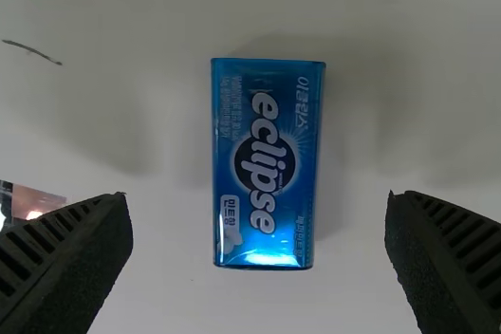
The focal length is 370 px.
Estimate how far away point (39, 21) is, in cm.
13.8
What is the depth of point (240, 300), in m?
0.17
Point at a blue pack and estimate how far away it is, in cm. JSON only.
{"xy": [267, 99], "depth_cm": 12.7}
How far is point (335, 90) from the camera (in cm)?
14.5
